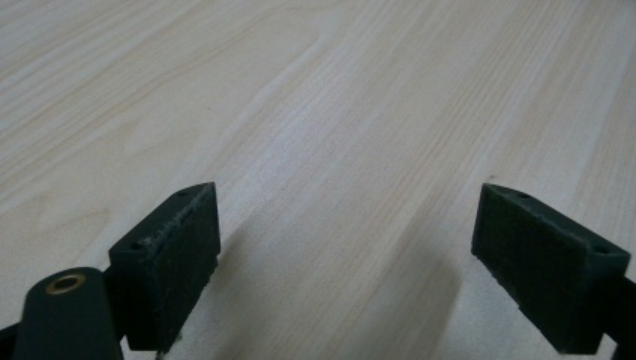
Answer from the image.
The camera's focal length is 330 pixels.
The point at [359, 98] sits deeper in the scene than the point at [432, 263], by 1.1 inches.
The depth of the point at [21, 114] is 5.0 inches.
From the look of it, the point at [45, 56] is 5.5 inches from the camera.
